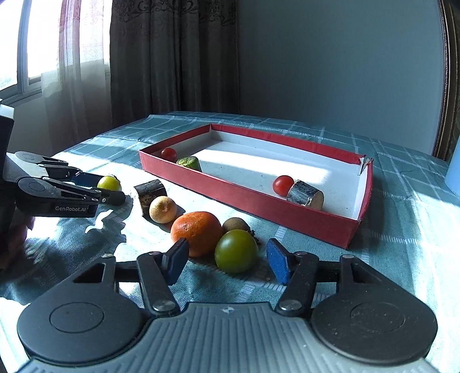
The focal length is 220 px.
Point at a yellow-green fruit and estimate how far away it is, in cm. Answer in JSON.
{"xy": [111, 183], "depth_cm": 24.7}
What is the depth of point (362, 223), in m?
0.21
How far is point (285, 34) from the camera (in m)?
0.96
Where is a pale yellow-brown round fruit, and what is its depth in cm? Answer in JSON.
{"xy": [163, 209], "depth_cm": 21.3}
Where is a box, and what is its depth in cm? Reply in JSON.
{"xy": [241, 162], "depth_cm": 34.6}
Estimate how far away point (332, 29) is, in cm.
77.5
